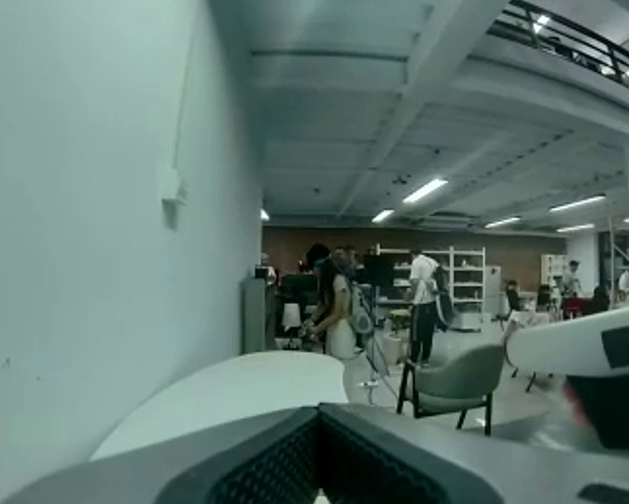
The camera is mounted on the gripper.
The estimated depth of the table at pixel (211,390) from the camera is 2.5 feet.
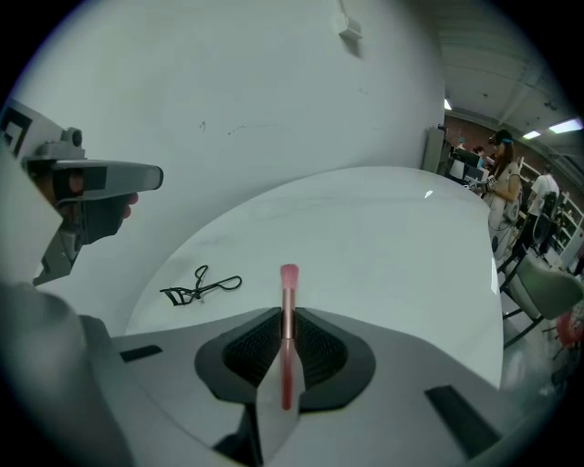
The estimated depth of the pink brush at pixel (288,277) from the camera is 0.4 feet.
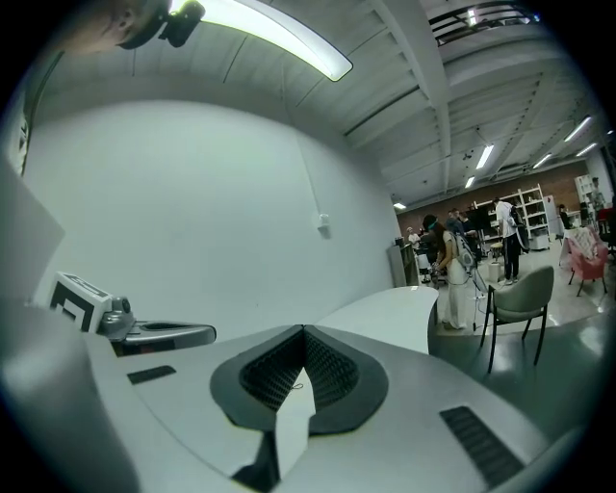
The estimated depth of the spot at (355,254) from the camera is 3.7 feet.
